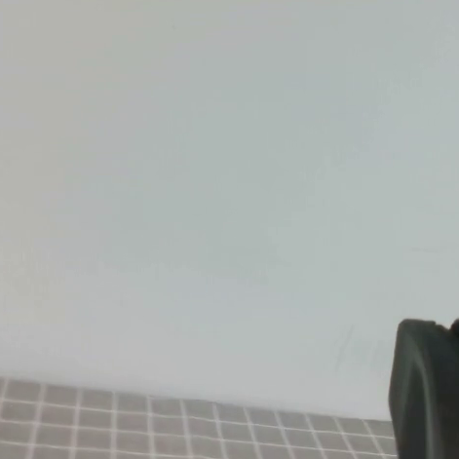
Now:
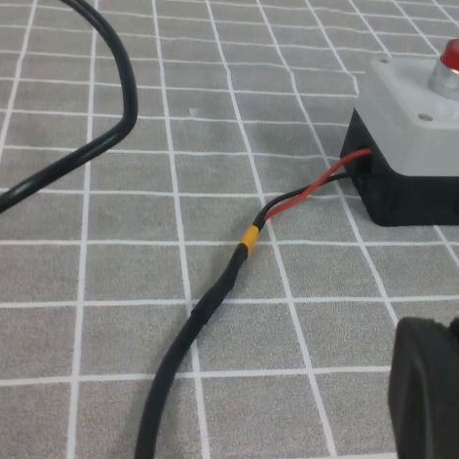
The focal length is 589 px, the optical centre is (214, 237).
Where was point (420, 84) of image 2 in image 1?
out of view
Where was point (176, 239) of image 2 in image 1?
out of view
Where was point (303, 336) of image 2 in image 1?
out of view
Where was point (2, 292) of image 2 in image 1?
out of view
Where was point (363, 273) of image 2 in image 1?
out of view
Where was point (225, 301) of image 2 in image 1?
out of view
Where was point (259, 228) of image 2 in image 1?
out of view
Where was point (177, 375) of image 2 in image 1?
out of view
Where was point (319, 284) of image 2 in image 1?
out of view
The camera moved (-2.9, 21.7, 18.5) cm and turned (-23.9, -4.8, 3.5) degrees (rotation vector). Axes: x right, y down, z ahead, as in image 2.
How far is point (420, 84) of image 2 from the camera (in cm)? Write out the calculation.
Same point in image 1: out of view, so can't triangulate
Depth ≈ 31.2 cm
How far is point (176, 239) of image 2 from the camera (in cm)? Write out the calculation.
Same point in image 1: out of view, so can't triangulate
Depth ≈ 30.3 cm
